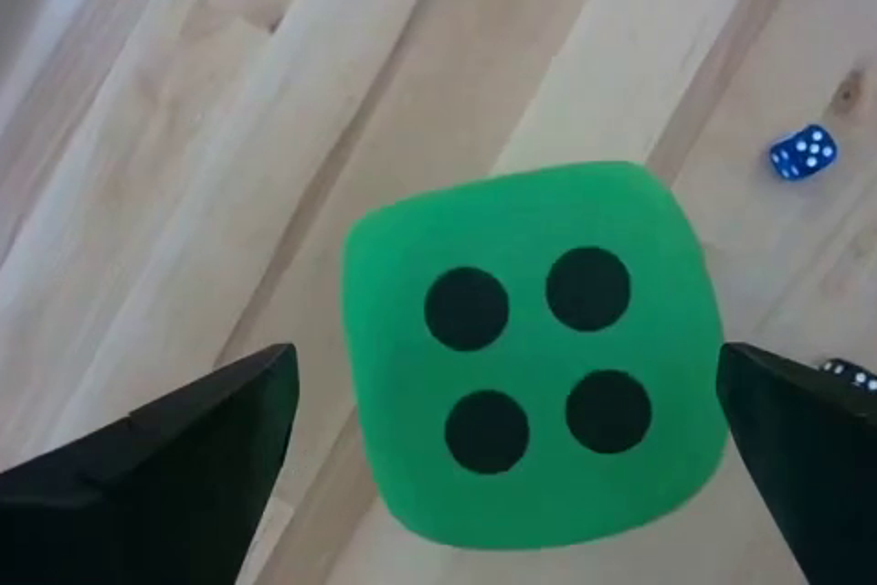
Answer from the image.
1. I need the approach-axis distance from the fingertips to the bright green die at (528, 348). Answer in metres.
0.010 metres in the pointing direction.
